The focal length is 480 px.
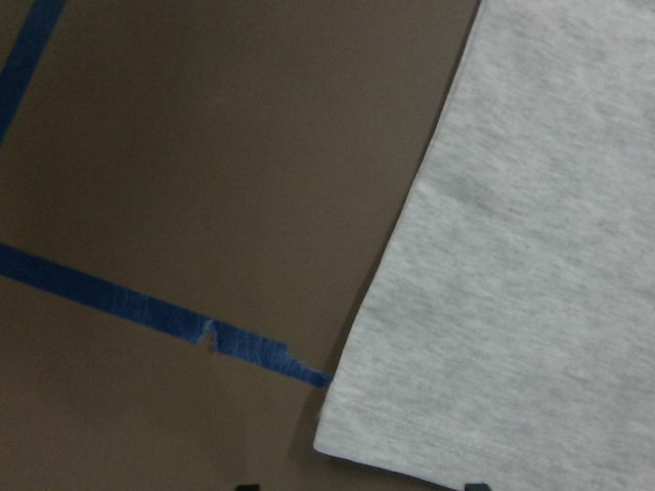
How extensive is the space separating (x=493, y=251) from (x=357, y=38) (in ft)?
0.295

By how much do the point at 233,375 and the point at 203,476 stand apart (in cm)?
3.3

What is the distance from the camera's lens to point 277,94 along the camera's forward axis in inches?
6.54

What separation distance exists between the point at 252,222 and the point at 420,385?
0.259ft

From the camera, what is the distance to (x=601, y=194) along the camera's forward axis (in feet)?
0.569

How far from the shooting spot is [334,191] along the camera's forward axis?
16.6cm

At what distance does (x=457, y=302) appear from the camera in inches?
6.48

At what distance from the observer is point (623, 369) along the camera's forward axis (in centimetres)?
16.9

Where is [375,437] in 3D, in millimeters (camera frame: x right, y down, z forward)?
(15, 62, 155)

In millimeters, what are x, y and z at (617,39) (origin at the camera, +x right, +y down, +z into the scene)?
(109, -79, 179)

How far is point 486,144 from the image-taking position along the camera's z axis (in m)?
0.170

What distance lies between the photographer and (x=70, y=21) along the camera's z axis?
0.530ft

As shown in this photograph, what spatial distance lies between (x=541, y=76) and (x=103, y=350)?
18.1 centimetres

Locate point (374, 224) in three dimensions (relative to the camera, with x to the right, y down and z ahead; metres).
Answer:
(0.016, -0.008, 0.166)

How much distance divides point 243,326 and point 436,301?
6.6 centimetres

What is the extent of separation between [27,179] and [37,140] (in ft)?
0.044

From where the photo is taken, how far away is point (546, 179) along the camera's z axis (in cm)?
17.2

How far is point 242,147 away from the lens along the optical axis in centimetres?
16.4
